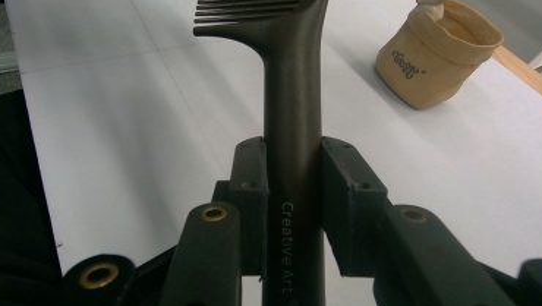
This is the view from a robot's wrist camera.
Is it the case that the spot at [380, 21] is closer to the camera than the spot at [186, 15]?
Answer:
No.
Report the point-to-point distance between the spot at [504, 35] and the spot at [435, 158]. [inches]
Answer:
My estimate is 61.3 inches.
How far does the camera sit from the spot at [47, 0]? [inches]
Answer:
That's 11.6 inches.
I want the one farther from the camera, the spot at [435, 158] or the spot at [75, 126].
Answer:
My answer is the spot at [435, 158].
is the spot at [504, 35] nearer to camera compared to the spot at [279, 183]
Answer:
No.
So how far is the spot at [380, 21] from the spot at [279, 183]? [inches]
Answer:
Somewhere around 15.5 inches.
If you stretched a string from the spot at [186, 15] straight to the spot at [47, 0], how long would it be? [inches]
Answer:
Around 5.1 inches.
